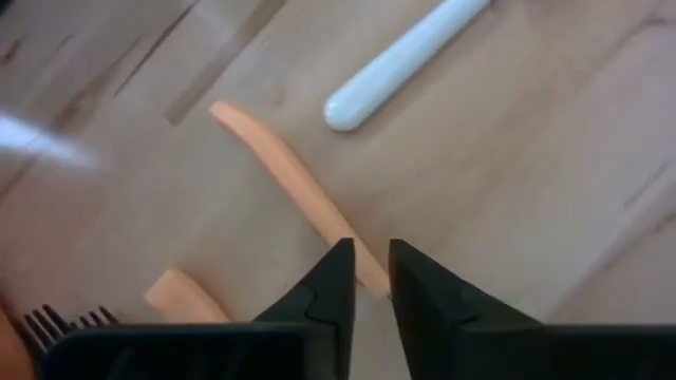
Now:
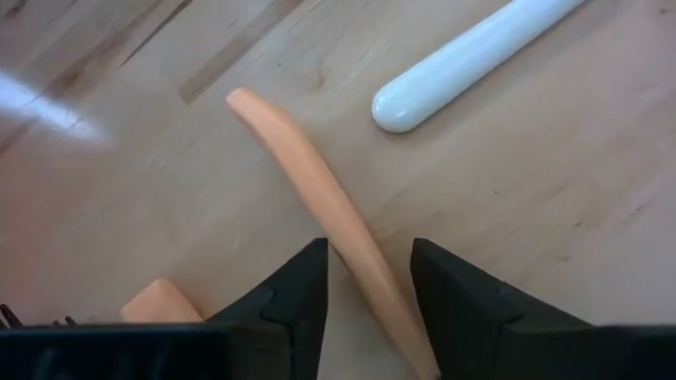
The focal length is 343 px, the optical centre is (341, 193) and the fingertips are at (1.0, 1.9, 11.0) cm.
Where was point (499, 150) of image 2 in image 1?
[421, 139]
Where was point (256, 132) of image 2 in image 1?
[239, 137]
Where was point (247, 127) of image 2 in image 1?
[231, 133]
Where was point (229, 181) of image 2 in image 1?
[218, 181]
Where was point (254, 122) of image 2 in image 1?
[236, 129]
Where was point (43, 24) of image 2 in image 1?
[37, 68]
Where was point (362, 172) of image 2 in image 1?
[322, 164]
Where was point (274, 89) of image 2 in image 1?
[246, 102]
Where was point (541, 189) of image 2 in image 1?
[454, 166]
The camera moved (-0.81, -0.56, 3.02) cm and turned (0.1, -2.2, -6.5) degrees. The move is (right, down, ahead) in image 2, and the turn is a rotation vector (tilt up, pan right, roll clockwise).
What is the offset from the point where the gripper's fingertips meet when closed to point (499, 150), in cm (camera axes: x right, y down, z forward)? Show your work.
Same point in image 1: (421, 139)
Lens distortion: small
Without the rotation = (421, 139) rotated by (-0.1, 2.2, 6.5) degrees = (441, 149)
Shift in x = 441 - 499 = -58 px
Pixels from centre = 441 - 341 = 100 px
Depth = (focal length * move right - pixels from centre * move ahead) / shift = (343 * (-0.81) - 100 * 3.02) / (-58) = (-277.83 - 302) / (-58) = -579.83 / (-58) = 10.0 cm
Right of the camera = (x - centre x) * depth / focal length = (499 - 341) * 10.0 / 343 = 4.6 cm
Down from the camera = (y - centre y) * depth / focal length = (150 - 193) * 10.0 / 343 = -1.3 cm
From the fingertips = (right, down, depth) - fingertips = (4.6, -1.3, 10.0) - (1.0, 1.9, 11.0) = (3.6, -3.2, -1.0) cm
Would closing now pinch that exact spot? no
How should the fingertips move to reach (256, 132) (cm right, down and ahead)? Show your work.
Same point in image 1: (239, 137)
Lens distortion: small
Without the rotation = (239, 137) rotated by (-0.1, 2.2, 6.5) degrees = (260, 128)
Shift in x = 260 - 256 = 4 px, too small to triangulate
Depth by eye ~ 11.8 cm
Right of the camera = (x - centre x) * depth / focal length = (256 - 341) * 11.8 / 343 = -2.9 cm
Down from the camera = (y - centre y) * depth / focal length = (132 - 193) * 11.8 / 343 = -2.1 cm
From the fingertips = (right, down, depth) - fingertips = (-2.9, -2.1, 11.8) - (1.0, 1.9, 11.0) = (-3.9, -4.0, 0.8) cm
Would closing now pinch that exact spot? no
